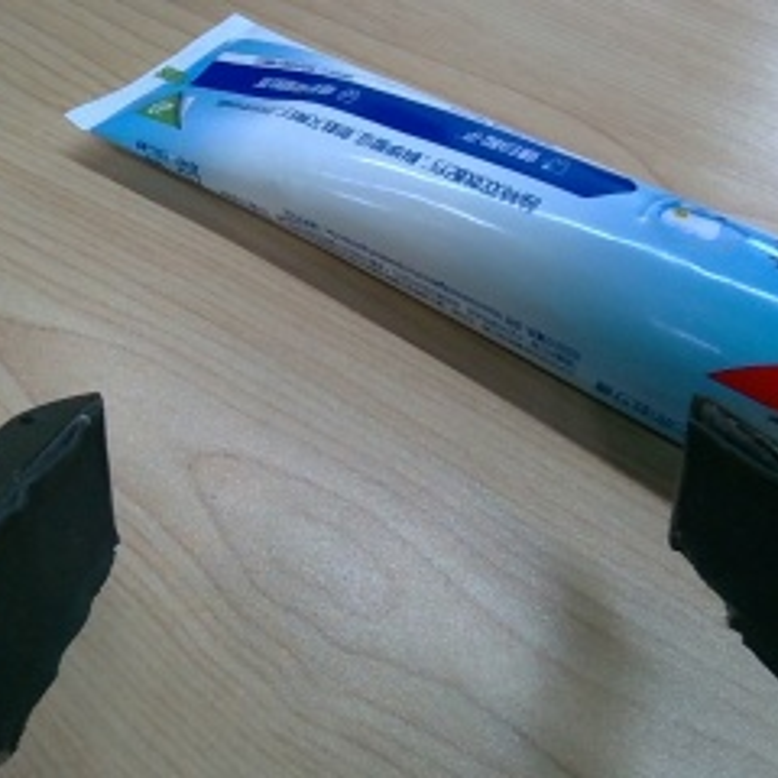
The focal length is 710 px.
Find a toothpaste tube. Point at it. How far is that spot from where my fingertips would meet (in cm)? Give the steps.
Where the fingertips would meet: pixel (385, 429), depth ≈ 11.2 cm
Toothpaste tube: pixel (656, 299), depth ≈ 11.4 cm
Forward = object depth - fingertip depth = 11.4 - 11.2 = 0.2 cm
Right of the fingertips ≈ 4.4 cm
Down from the fingertips ≈ -2.1 cm
Distance = sqrt(forward^2 + right^2 + down^2) = sqrt(0.2^2 + 4.4^2 + (-2.1)^2) = 4.9 cm
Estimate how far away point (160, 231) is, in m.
0.162
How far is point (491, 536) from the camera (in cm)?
12.4
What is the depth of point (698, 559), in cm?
8.8
